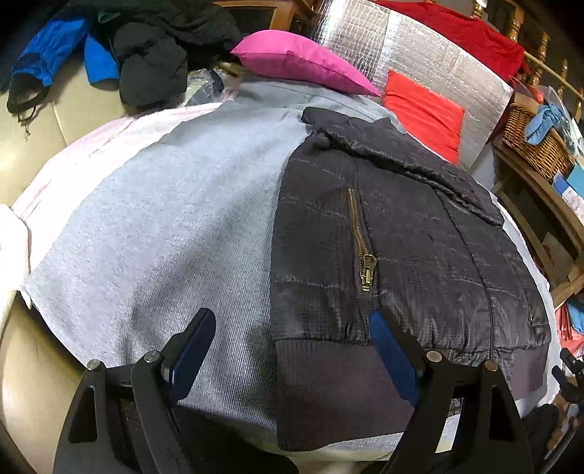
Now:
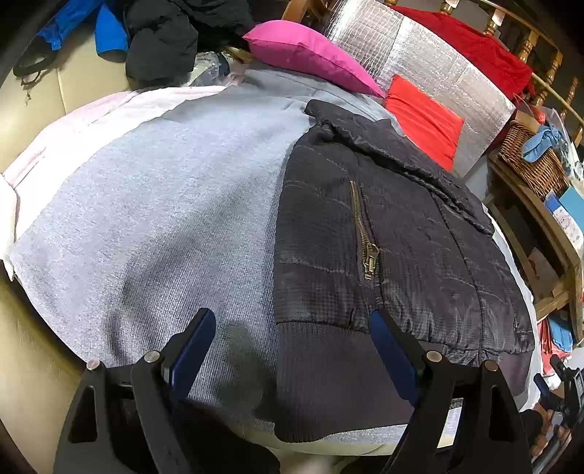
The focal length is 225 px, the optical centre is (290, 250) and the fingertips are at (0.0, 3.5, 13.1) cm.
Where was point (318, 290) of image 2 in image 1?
[312, 307]
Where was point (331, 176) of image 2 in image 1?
[326, 187]
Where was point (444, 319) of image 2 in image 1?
[449, 324]
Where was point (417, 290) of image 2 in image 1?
[417, 297]
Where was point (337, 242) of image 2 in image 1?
[332, 256]
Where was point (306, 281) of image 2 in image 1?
[300, 299]
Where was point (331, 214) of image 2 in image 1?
[327, 227]
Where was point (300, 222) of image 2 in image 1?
[294, 239]
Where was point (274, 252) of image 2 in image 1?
[270, 271]
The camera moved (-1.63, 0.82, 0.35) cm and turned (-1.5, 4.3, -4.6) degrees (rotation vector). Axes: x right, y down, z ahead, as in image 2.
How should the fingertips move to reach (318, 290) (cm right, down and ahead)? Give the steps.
Same point in image 1: (312, 307)
Lens distortion: small
Corrected for the turn = (312, 307) rotated by (1.5, -4.3, 4.6) degrees = (291, 301)
Disparity in x = 291 - 318 = -27 px
Pixels from centre = 291 - 290 = 1 px
Depth = (focal length × move right - pixels from centre × move ahead) / disparity = (225 × (-1.63) - 1 × 0.35) / (-27) = (-366.75 - 0.35) / (-27) = -367.1 / (-27) = 13.6 cm
Right of the camera = (x - centre x) × depth / focal length = (318 - 290) × 13.6 / 225 = 1.7 cm
Down from the camera = (y - centre y) × depth / focal length = (290 - 250) × 13.6 / 225 = 2.4 cm
Offset = (right, down, depth) - fingertips = (1.7, 2.4, 13.6) - (0.0, 3.5, 13.1) = (1.7, -1.1, 0.5) cm
Between the fingers? maybe
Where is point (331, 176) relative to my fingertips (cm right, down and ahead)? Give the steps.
Same point in image 1: (326, 187)
Lens distortion: small
Corrected for the turn = (326, 187) rotated by (1.5, -4.3, 4.6) degrees = (314, 184)
Disparity in x = 314 - 331 = -17 px
Pixels from centre = 314 - 290 = 24 px
Depth = (focal length × move right - pixels from centre × move ahead) / disparity = (225 × (-1.63) - 24 × 0.35) / (-17) = (-366.75 - 8.4) / (-17) = -375.15 / (-17) = 22.1 cm
Right of the camera ≈ 4.2 cm
Down from the camera ≈ -7.6 cm
Offset = (right, down, depth) - fingertips = (4.2, -7.6, 22.1) - (0.0, 3.5, 13.1) = (4.2, -11.1, 9.0) cm
Between the fingers? no
